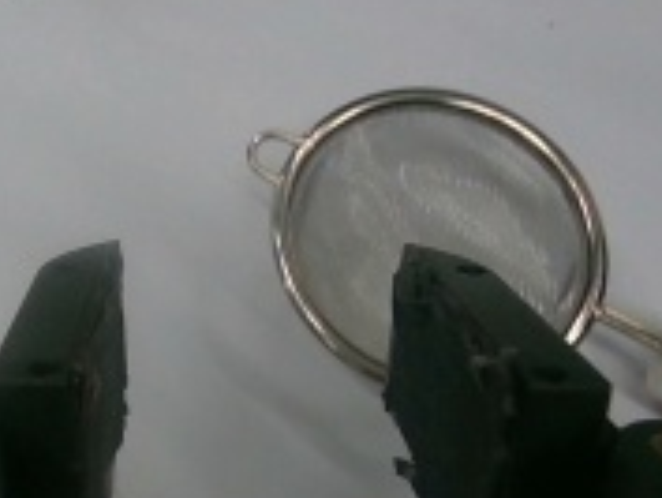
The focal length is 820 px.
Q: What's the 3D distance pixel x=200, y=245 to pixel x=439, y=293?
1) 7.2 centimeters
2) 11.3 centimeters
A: 2
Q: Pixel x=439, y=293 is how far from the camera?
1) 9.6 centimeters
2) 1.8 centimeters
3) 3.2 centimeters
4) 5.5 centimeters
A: 1
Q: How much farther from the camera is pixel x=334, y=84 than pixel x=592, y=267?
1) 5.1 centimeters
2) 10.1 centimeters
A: 1
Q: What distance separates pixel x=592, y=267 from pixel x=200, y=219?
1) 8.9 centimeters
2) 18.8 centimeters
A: 1
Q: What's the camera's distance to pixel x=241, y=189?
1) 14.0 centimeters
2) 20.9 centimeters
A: 2
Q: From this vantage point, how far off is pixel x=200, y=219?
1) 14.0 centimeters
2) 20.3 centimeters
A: 2
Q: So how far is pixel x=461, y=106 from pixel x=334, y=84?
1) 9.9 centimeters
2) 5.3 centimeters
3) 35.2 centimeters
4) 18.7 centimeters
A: 2
